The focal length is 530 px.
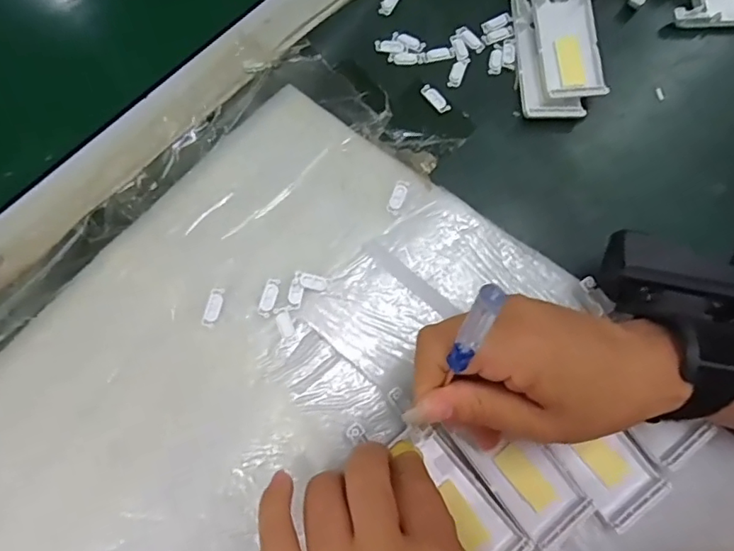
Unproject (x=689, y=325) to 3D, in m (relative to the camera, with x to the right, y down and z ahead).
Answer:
(0.152, 0.023, 0.252)

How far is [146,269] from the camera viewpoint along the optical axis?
0.318 metres

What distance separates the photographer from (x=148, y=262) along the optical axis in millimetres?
319

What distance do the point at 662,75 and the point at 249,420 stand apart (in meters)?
0.364

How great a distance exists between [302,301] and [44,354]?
0.150 metres

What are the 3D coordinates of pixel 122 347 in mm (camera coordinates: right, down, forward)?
(-141, 41, 308)

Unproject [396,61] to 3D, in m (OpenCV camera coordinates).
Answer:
(0.021, -0.150, 0.371)

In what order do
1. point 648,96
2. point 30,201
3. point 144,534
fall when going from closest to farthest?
point 144,534
point 30,201
point 648,96

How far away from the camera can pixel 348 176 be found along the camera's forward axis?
0.335m

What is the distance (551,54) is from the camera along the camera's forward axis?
361 mm

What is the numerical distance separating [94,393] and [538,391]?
0.238 metres

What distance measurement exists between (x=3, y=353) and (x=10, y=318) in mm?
20

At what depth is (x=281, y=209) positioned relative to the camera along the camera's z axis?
0.327 metres

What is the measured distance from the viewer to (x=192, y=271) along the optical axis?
0.315 meters

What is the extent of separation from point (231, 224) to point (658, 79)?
314mm

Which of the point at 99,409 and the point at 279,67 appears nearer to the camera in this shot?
the point at 99,409

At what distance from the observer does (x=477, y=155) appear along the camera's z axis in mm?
356

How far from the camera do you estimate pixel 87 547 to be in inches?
11.23

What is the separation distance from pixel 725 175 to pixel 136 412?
0.400 m

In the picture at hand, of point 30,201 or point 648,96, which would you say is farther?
point 648,96

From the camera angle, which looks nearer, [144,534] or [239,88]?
[144,534]

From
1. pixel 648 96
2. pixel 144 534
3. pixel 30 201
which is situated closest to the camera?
pixel 144 534

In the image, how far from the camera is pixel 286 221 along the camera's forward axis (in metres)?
0.325
